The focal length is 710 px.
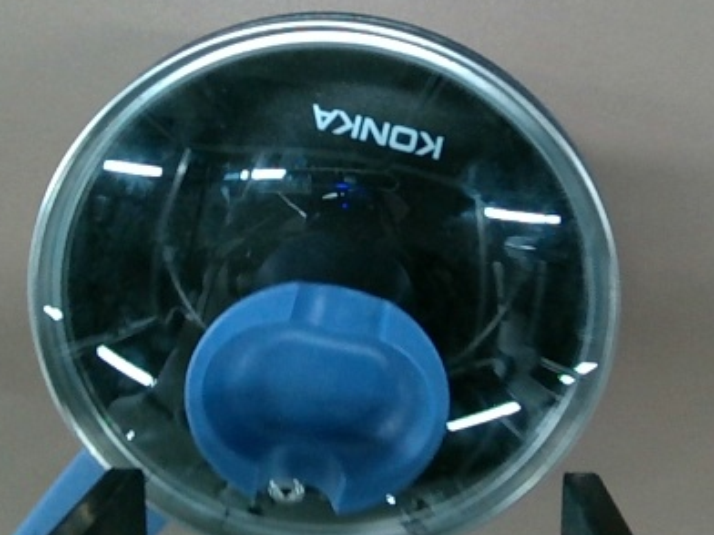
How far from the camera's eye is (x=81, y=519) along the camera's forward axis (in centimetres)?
13.3

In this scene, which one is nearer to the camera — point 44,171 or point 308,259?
point 308,259

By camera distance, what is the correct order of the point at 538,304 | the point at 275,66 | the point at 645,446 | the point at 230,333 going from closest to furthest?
the point at 230,333 → the point at 275,66 → the point at 538,304 → the point at 645,446

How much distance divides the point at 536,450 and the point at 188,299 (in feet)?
0.399

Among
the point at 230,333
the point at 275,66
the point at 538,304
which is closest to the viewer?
the point at 230,333

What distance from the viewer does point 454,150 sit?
7.95 inches

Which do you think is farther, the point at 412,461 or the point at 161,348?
the point at 161,348

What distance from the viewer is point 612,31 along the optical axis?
0.264 metres

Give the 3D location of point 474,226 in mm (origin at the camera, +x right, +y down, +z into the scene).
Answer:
(36, -13, 213)

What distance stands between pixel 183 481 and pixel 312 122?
0.124m

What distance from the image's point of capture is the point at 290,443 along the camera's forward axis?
17.5cm

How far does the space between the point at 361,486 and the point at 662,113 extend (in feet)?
0.637

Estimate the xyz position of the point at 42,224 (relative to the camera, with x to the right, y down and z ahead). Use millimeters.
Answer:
(-89, -12, 205)

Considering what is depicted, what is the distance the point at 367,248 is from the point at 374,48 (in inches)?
2.26

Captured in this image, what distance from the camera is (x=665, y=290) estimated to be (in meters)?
0.299

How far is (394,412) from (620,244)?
0.165 metres

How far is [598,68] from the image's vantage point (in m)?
0.269

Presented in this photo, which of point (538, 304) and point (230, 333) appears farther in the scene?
point (538, 304)

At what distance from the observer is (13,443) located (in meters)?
0.333

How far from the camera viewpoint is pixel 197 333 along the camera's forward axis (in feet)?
0.742

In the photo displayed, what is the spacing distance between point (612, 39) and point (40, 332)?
0.744 ft

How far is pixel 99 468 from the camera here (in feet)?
0.813

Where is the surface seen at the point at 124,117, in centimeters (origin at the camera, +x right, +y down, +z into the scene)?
(-6.4, -4.2, 19.6)
